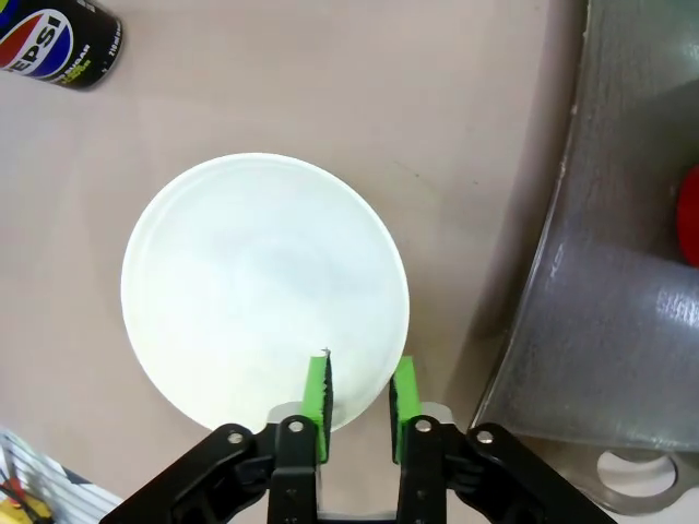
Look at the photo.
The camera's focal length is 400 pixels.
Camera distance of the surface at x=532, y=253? 17.9 centimeters
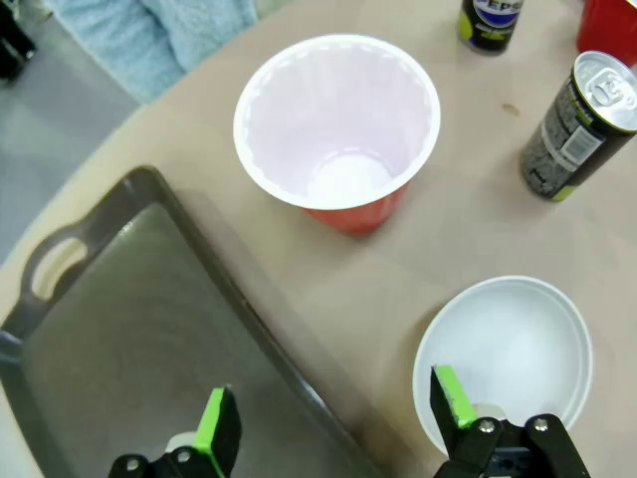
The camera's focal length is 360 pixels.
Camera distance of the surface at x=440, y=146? 25.6 centimeters
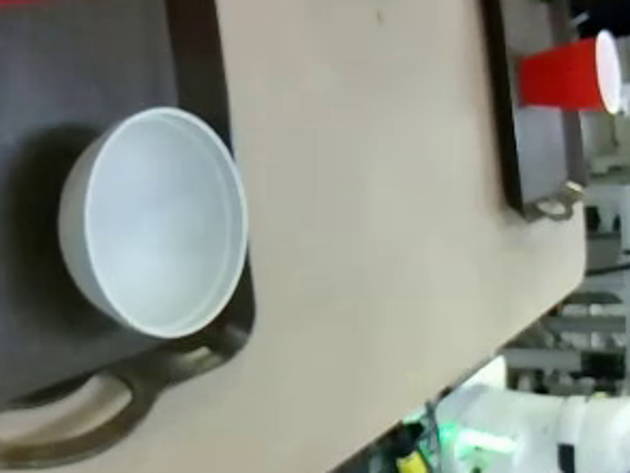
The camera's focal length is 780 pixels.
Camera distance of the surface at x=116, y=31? 43.0 centimeters
